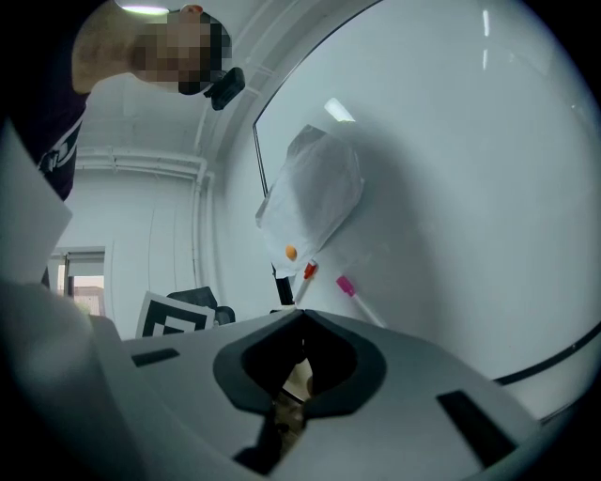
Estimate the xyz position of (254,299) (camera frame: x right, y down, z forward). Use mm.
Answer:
(-439, 540, 1208)

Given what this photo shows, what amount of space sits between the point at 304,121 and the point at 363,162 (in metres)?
0.21

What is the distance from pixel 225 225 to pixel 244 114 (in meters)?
1.78

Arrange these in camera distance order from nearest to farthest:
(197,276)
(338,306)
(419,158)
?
1. (419,158)
2. (338,306)
3. (197,276)

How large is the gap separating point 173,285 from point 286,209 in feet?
5.85

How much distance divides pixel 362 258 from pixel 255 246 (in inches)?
43.22

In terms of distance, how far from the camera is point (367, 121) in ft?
0.56

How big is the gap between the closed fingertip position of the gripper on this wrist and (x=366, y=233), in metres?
0.14

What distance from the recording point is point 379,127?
15.7 cm

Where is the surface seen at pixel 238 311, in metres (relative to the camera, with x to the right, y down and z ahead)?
(-0.787, 0.864, 1.529)

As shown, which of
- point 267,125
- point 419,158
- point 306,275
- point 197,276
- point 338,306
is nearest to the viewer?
point 419,158

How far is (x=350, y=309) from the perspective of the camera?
205mm

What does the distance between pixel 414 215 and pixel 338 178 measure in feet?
0.40

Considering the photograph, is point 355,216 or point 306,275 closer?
point 355,216

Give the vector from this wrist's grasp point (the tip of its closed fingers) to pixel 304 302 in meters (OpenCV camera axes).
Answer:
(0.011, 0.077, 0.178)

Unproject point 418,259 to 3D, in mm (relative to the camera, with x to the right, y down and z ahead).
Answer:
(133, 22, 136)

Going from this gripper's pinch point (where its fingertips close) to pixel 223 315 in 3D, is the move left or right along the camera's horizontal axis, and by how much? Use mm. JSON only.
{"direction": "left", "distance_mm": 492}

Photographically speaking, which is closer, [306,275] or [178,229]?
[306,275]

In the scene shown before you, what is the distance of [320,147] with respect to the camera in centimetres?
22.6

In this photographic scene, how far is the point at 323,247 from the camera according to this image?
24.6 cm

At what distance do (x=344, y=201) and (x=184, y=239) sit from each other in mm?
1998

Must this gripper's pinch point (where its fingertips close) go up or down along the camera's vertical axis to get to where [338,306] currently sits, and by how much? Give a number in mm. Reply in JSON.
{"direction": "down", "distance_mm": 60}

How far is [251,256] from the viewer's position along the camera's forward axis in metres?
1.24

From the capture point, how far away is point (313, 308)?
0.874 feet

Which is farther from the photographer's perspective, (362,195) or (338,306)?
(338,306)

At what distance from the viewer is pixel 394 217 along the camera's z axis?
0.16m

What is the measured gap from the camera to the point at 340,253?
220 millimetres
